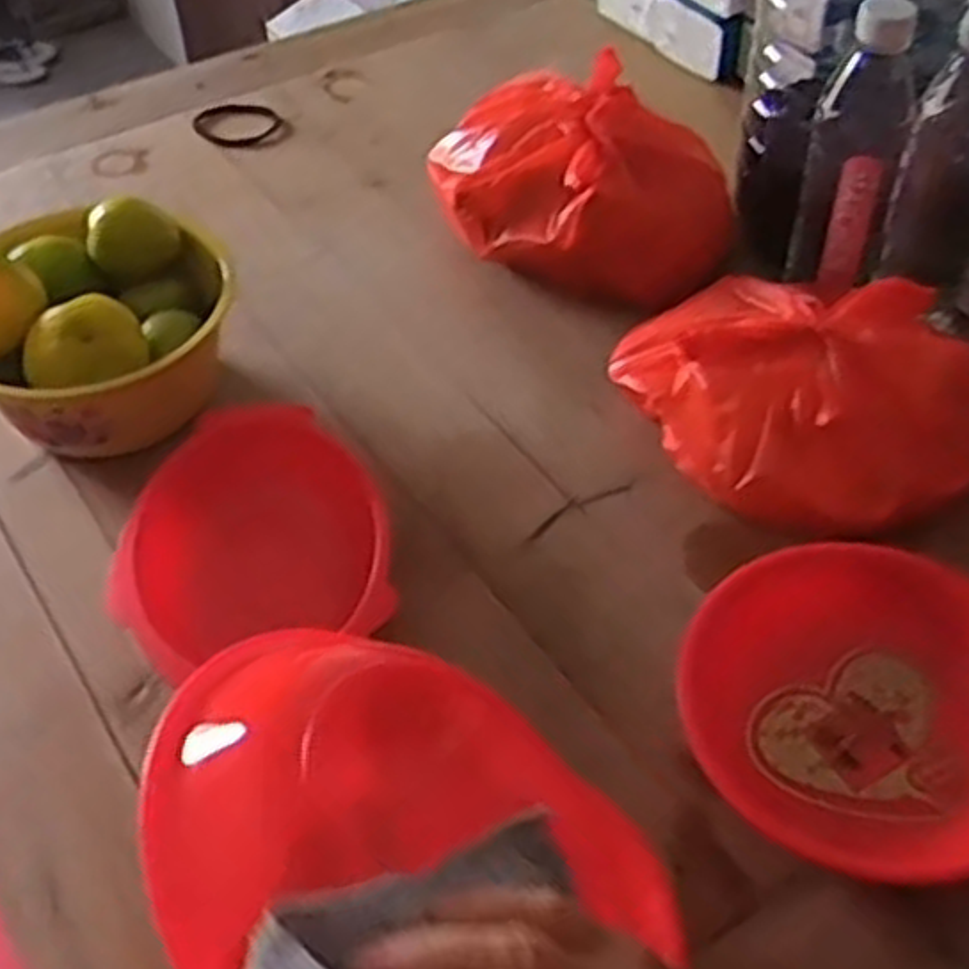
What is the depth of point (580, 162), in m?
0.81
